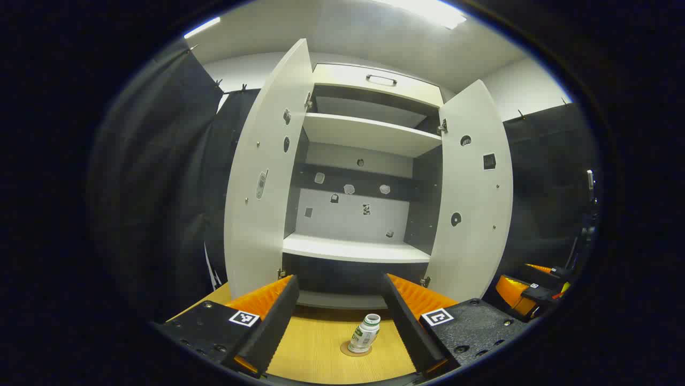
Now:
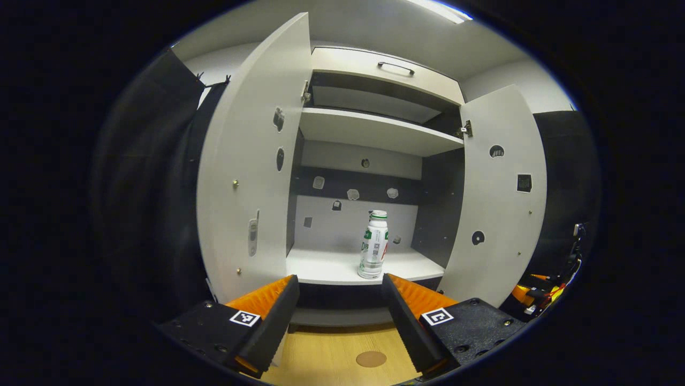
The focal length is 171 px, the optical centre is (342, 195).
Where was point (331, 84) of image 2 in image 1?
[330, 95]
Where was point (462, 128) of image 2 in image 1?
[440, 127]
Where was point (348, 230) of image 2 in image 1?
[344, 221]
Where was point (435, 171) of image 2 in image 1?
[423, 169]
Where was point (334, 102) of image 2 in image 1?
[334, 110]
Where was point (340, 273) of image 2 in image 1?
[331, 251]
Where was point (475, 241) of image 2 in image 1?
[454, 222]
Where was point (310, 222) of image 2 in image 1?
[311, 212]
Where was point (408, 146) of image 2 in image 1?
[396, 146]
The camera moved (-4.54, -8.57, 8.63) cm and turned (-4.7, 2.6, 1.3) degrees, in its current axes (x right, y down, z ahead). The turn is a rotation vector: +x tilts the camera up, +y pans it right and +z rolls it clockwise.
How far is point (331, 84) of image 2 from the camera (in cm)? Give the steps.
Match in image 1: (330, 95)
Lens distortion: too large to triangulate
Depth by eye ≈ 42.3 cm
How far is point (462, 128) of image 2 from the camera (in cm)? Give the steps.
Match in image 1: (440, 127)
Lens distortion: too large to triangulate
Depth by eye ≈ 38.1 cm
